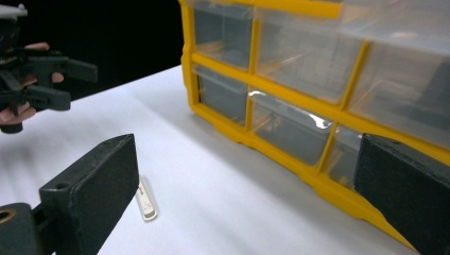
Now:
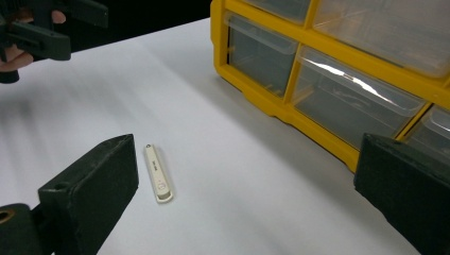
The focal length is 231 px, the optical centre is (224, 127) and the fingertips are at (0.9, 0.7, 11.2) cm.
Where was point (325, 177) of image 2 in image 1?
[282, 189]
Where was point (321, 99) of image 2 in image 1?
[272, 126]
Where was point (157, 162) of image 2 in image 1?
[143, 188]
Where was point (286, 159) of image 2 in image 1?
[250, 177]
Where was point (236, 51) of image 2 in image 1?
[205, 92]
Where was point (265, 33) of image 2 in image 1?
[224, 78]
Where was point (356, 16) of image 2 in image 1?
[281, 65]
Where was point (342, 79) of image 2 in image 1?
[281, 109]
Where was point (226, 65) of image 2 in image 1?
[198, 104]
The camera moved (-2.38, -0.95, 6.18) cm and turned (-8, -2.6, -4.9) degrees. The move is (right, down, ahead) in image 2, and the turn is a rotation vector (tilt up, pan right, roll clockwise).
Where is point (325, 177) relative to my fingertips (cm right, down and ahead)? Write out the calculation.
Match in image 1: (282, 189)
Lens distortion: small
Without the rotation = (282, 189) rotated by (8, 2.6, 4.9) degrees = (287, 161)
Disparity in x = 287 - 325 = -38 px
Pixels from centre = 287 - 224 = 63 px
Depth = (focal length * move right - pixels from centre * move ahead) / disparity = (231 * (-2.38) - 63 * 6.18) / (-38) = (-549.78 - 389.34) / (-38) = -939.12 / (-38) = 24.7 cm
Right of the camera = (x - centre x) * depth / focal length = (325 - 224) * 24.7 / 231 = 10.8 cm
Down from the camera = (y - centre y) * depth / focal length = (177 - 127) * 24.7 / 231 = 5.3 cm
From the fingertips = (right, down, depth) - fingertips = (10.8, 5.3, 24.7) - (0.9, 0.7, 11.2) = (9.9, 4.6, 13.5) cm
Would the fingertips close on that exact spot? no
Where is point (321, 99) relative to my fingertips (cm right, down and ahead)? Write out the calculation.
Match in image 1: (272, 126)
Lens distortion: small
Without the rotation = (272, 126) rotated by (8, 2.6, 4.9) degrees = (285, 98)
Disparity in x = 285 - 321 = -36 px
Pixels from centre = 285 - 224 = 61 px
Depth = (focal length * move right - pixels from centre * move ahead) / disparity = (231 * (-2.38) - 61 * 6.18) / (-36) = (-549.78 - 376.98) / (-36) = -926.76 / (-36) = 25.7 cm
Right of the camera = (x - centre x) * depth / focal length = (321 - 224) * 25.7 / 231 = 10.8 cm
Down from the camera = (y - centre y) * depth / focal length = (99 - 127) * 25.7 / 231 = -3.1 cm
From the fingertips = (right, down, depth) - fingertips = (10.8, -3.1, 25.7) - (0.9, 0.7, 11.2) = (9.9, -3.8, 14.5) cm
Would the fingertips close on that exact spot? no
